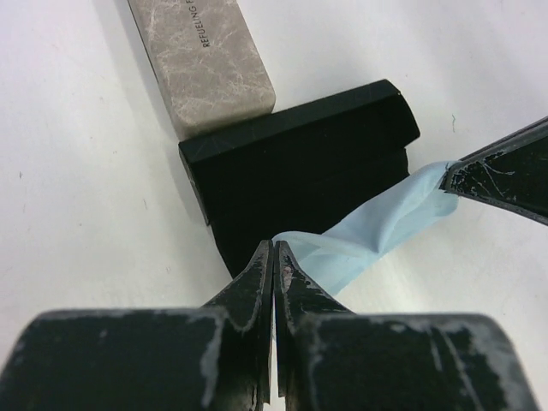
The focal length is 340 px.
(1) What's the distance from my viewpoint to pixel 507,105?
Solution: 30.9 cm
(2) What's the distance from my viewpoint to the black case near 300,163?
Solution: 22.3 cm
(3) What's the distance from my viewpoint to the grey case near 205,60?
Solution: 20.8 cm
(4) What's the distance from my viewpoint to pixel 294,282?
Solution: 9.5 cm
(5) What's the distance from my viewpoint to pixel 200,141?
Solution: 20.0 cm
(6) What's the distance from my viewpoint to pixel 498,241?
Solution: 27.0 cm
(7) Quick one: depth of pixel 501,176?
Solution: 13.9 cm
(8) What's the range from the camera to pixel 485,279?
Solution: 25.8 cm
